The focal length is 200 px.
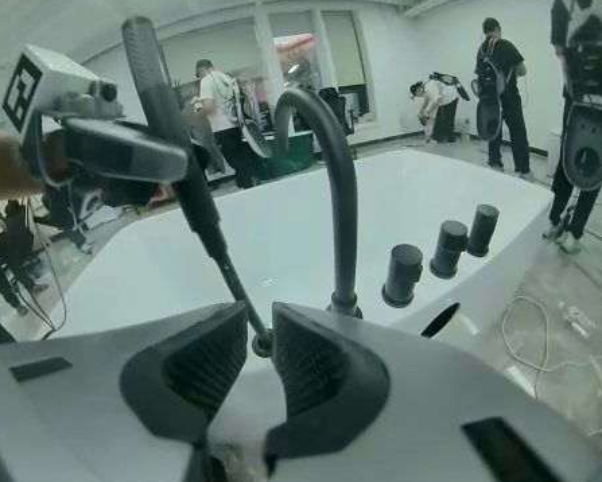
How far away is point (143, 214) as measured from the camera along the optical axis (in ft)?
8.033

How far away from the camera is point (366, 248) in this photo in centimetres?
101.1

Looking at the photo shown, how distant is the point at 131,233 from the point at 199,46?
320.7 cm

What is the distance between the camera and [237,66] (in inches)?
90.03

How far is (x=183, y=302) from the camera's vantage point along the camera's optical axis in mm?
861

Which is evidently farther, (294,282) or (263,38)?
(263,38)

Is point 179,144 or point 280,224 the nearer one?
point 179,144

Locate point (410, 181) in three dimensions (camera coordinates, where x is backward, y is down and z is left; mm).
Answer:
(-919, -269, -534)

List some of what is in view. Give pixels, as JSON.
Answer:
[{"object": "thin hose", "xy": [216, 253]}]

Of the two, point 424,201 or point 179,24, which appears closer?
point 424,201

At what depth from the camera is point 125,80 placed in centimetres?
171.4

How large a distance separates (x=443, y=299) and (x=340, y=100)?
3.404m

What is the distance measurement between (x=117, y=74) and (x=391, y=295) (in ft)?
12.972

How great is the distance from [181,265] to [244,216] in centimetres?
36.6

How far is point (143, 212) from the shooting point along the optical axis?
251.5 centimetres

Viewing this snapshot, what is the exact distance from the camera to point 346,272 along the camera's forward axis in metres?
0.226

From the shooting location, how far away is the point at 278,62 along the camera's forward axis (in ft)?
7.727

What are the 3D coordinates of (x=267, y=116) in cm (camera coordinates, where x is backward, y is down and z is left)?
(-286.1, -200.5, 49.8)
